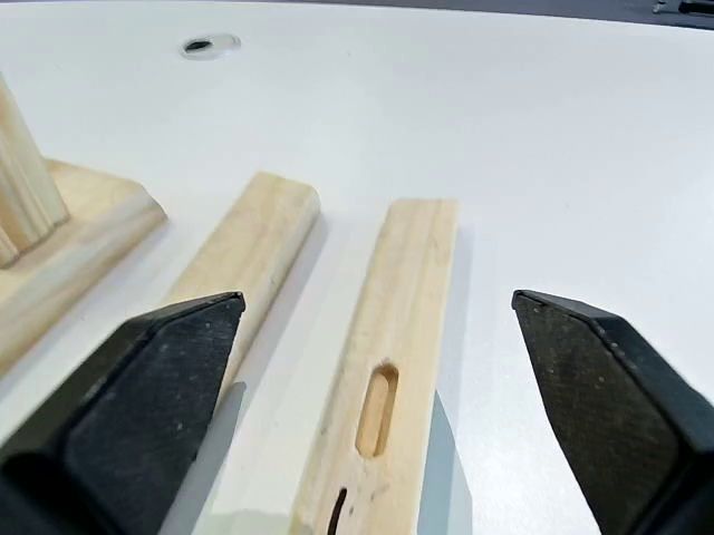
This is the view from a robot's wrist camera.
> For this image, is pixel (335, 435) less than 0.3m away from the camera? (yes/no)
yes
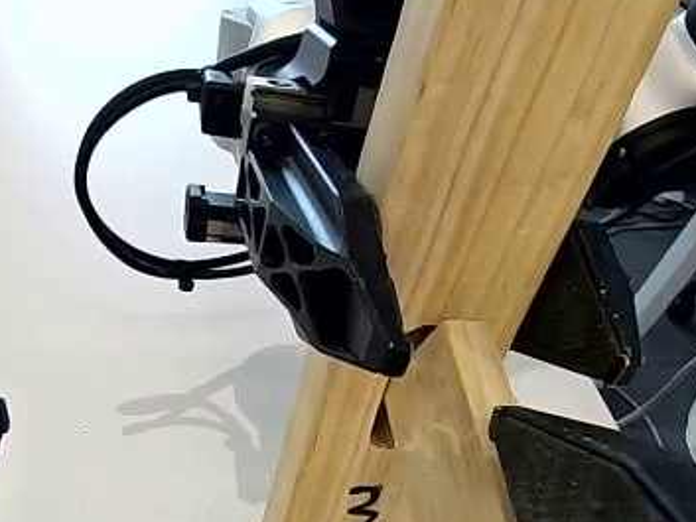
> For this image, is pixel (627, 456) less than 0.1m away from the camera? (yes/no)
yes
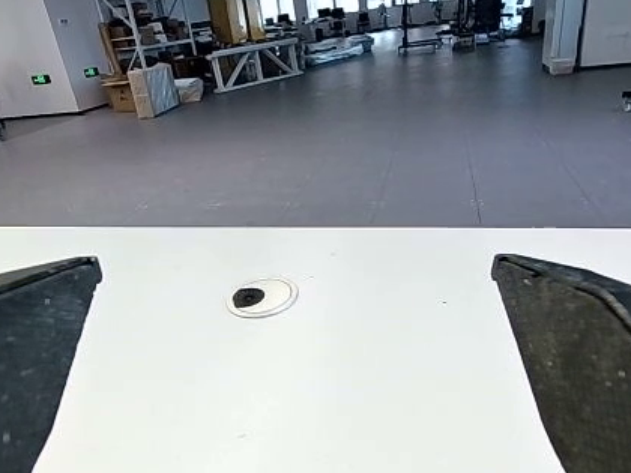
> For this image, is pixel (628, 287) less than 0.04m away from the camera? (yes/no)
no
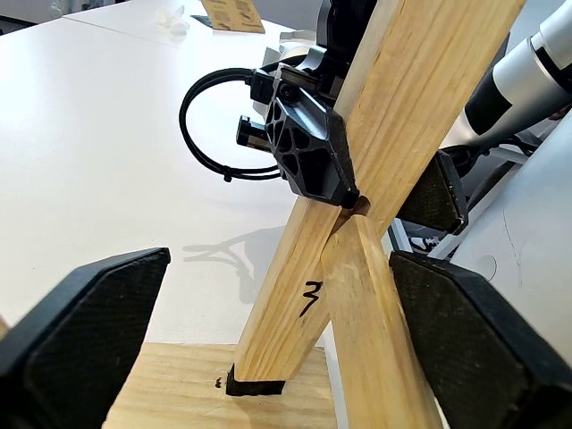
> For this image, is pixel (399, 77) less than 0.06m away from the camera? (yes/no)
no
